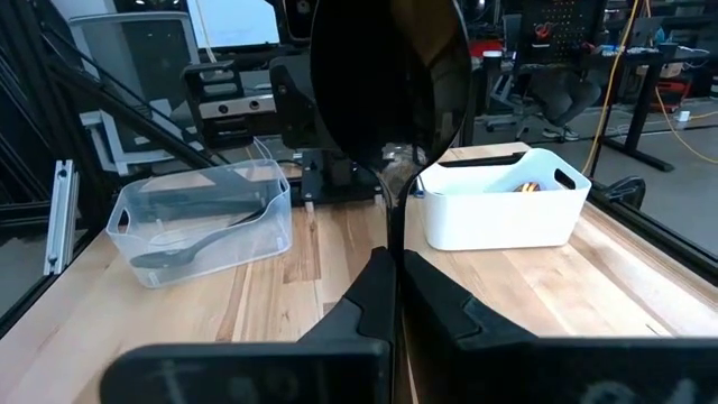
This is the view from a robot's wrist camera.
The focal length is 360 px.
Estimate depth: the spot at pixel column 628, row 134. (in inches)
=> 112.7 in.
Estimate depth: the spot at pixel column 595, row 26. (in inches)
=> 78.6 in.
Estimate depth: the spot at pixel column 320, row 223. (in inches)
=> 20.5 in.
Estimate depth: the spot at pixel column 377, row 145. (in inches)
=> 3.9 in.
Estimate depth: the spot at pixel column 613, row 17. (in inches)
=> 82.8 in.
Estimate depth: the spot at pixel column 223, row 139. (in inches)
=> 10.1 in.
